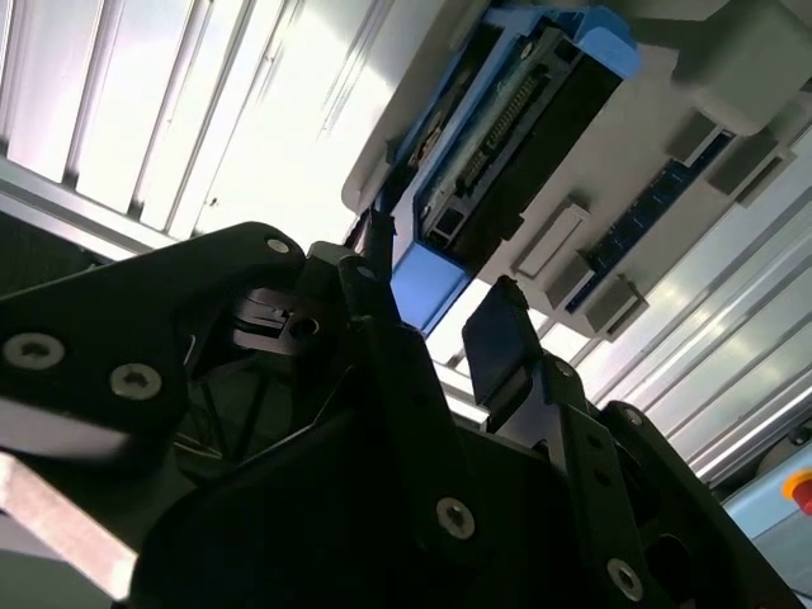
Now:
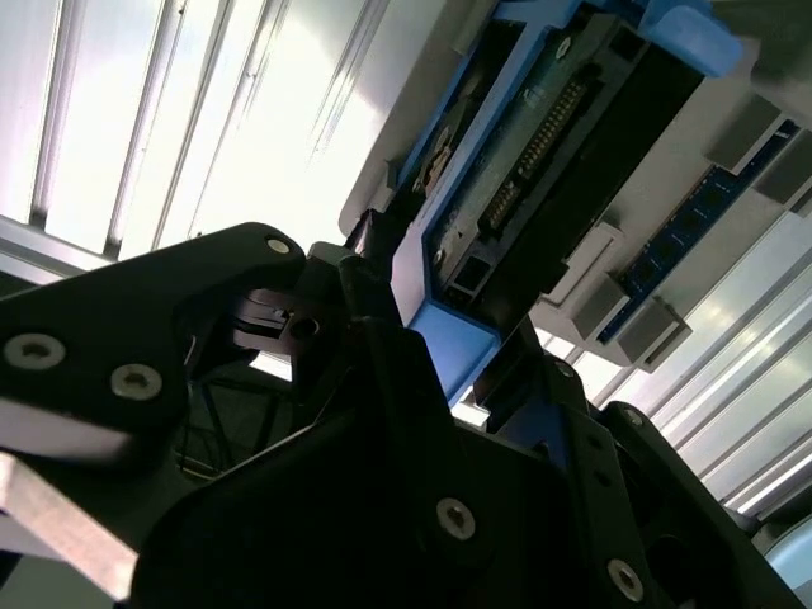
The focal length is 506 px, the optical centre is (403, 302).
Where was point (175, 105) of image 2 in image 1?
[201, 83]
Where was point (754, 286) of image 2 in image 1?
[707, 269]
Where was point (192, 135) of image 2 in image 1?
[214, 109]
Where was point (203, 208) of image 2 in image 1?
[221, 175]
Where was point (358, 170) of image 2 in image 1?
[360, 148]
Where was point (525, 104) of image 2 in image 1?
[498, 93]
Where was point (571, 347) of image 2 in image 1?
[545, 318]
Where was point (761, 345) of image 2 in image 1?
[713, 325]
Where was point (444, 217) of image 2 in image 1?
[432, 182]
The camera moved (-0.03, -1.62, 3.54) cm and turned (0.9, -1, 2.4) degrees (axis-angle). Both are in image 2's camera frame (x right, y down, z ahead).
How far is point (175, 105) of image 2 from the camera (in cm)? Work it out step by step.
In image 1: (201, 83)
Lens distortion: small
With the camera's turn undone = (201, 83) rotated by (-0.9, 1, -2.4) degrees = (204, 102)
Shift in x = 204 - 175 = 29 px
Pixels from centre = 204 - 403 = -199 px
Depth = (focal length × move right - pixels from centre × move ahead) / shift = (506 × (-0.03) - (-199) × 3.54) / 29 = (-15.18 - (-704.46)) / 29 = 689.28 / 29 = 23.8 cm
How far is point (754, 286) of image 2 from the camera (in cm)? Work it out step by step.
In image 1: (707, 269)
Lens distortion: small
With the camera's turn undone = (707, 269) rotated by (-0.9, 1, -2.4) degrees = (717, 264)
Shift in x = 717 - 754 = -37 px
Pixels from centre = 717 - 403 = 314 px
Depth = (focal length × move right - pixels from centre × move ahead) / shift = (506 × (-0.03) - 314 × 3.54) / (-37) = (-15.18 - 1111.56) / (-37) = -1126.74 / (-37) = 30.5 cm
